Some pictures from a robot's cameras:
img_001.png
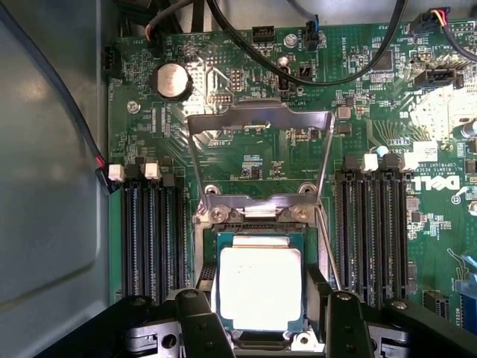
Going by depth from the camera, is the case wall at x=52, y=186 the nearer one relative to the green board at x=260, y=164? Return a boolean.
True
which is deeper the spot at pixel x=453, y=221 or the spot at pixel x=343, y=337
Probably the spot at pixel x=453, y=221.
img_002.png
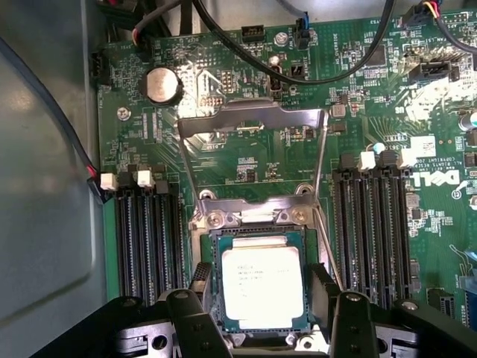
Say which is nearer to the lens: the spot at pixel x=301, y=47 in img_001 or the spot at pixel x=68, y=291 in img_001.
The spot at pixel x=68, y=291 in img_001, I think.
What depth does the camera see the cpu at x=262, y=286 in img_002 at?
It's roughly 158 millimetres from the lens.
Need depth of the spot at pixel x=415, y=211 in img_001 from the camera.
About 165 millimetres from the camera.
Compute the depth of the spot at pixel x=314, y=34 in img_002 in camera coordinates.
Its depth is about 167 millimetres.
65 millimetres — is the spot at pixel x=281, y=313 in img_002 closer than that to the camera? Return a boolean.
False
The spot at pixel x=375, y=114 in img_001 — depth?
Roughly 168 millimetres.
